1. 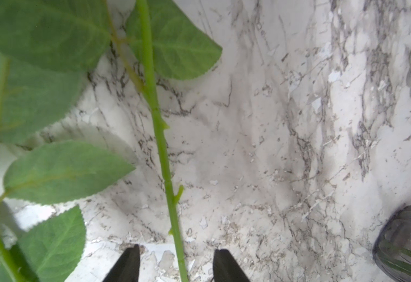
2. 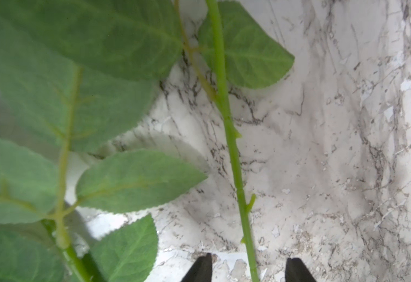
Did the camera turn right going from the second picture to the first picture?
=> yes
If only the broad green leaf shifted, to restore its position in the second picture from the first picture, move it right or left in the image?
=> right
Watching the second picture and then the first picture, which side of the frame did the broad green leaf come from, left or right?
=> right
